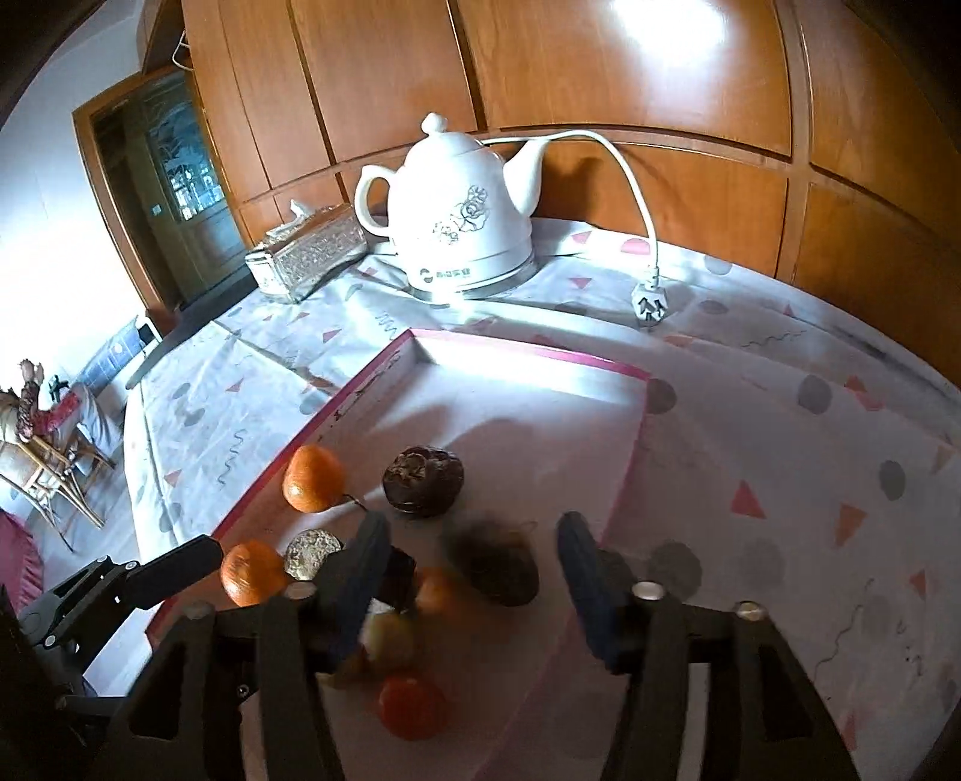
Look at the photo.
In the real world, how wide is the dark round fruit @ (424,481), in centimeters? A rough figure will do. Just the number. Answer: 4
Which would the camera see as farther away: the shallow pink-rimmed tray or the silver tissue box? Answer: silver tissue box
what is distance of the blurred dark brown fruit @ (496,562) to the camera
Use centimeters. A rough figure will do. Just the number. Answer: 15
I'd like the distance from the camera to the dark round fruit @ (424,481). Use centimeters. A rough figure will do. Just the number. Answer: 18
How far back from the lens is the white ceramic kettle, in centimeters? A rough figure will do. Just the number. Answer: 30
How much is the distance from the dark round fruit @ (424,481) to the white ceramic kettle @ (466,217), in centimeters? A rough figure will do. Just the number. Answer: 25
